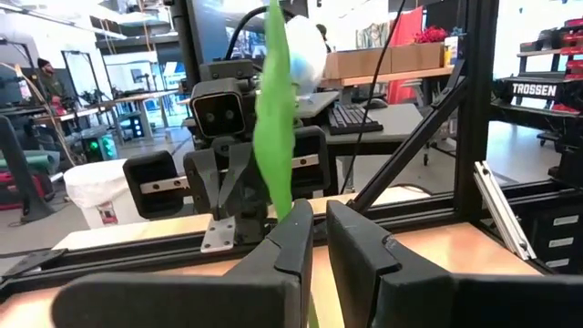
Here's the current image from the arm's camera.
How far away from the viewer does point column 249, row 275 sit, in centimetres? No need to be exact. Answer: 6
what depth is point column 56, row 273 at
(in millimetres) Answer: 444
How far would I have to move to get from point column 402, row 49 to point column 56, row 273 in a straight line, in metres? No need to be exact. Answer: 2.29
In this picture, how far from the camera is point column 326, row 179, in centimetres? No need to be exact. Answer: 28
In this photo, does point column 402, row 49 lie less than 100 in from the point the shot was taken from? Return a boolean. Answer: true
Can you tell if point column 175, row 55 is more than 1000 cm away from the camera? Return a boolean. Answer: false
